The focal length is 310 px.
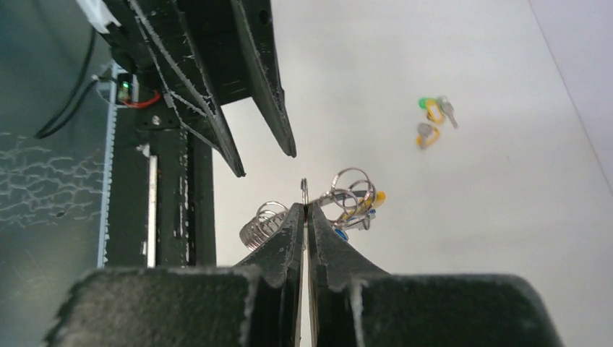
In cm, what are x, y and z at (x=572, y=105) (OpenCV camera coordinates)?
(52.1, -13.6, 61.0)

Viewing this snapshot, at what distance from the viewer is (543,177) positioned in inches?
21.84

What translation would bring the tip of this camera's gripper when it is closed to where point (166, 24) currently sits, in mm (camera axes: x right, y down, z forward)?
(-74, -96, 14)

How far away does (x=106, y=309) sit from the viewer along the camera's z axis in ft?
0.101

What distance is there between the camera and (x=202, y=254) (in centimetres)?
47.3

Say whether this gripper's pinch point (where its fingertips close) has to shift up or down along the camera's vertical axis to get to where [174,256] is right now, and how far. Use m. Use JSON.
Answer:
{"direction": "down", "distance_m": 0.107}

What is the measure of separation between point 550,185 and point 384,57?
0.383 meters

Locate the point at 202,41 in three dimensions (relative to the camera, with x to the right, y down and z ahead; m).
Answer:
(-0.068, -0.084, 0.196)

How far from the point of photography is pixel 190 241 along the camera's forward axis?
1.557 ft

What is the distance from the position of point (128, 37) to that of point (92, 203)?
254mm

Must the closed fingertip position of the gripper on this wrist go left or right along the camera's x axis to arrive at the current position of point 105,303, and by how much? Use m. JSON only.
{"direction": "left", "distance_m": 0.019}

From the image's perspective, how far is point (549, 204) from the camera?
1.767 feet

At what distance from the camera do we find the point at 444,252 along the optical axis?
1.633 feet

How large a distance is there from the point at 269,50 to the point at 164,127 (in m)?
0.404

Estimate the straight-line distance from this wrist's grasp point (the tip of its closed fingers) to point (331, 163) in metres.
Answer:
0.385

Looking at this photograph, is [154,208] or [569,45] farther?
[569,45]

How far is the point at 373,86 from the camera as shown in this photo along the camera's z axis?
0.586 m

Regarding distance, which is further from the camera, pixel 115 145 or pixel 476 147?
pixel 476 147

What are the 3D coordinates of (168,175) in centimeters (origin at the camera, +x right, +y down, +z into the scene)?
(-22.6, 0.2, 50.0)

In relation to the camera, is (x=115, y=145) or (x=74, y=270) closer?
(x=74, y=270)

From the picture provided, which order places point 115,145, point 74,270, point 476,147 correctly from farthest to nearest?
point 476,147 > point 115,145 > point 74,270

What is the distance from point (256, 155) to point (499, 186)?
0.428m

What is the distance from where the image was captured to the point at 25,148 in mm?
490

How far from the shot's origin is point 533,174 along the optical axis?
21.86 inches

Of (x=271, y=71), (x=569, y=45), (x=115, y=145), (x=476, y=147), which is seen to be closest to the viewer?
(x=271, y=71)

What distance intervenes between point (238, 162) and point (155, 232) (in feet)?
1.206

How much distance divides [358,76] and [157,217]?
0.430 m
